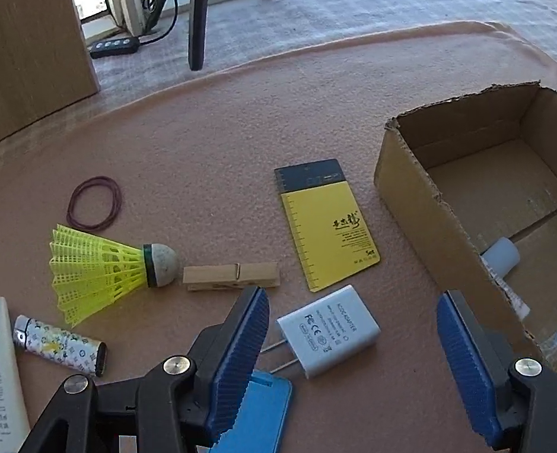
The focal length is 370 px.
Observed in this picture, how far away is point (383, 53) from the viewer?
35.1cm

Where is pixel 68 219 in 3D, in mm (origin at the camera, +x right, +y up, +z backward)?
(-171, 2, -259)

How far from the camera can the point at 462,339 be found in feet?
0.280

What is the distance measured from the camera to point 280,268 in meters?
0.233

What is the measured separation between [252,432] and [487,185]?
0.239m

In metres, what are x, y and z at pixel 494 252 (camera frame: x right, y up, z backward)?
(0.139, -0.019, -0.208)

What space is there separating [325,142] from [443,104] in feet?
0.333

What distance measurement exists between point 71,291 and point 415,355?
0.666ft

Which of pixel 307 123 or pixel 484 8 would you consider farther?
pixel 484 8

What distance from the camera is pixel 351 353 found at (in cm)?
18.7

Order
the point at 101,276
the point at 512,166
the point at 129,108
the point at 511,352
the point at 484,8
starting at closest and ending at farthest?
the point at 511,352, the point at 101,276, the point at 512,166, the point at 129,108, the point at 484,8

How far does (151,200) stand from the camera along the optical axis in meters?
0.266

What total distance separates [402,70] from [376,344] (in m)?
0.274

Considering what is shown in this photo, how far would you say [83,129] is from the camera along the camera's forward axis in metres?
0.314

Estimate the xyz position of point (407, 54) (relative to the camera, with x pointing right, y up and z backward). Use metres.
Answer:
(0.136, 0.188, -0.350)

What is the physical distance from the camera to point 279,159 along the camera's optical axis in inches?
11.02

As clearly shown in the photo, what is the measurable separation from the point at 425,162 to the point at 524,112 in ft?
0.371

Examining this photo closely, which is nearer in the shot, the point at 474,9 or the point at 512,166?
the point at 512,166

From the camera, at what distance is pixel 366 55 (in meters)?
0.349

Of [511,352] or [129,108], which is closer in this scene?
[511,352]

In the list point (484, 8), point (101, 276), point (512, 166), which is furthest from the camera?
point (484, 8)

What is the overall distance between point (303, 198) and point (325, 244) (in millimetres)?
39

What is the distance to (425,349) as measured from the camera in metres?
0.197
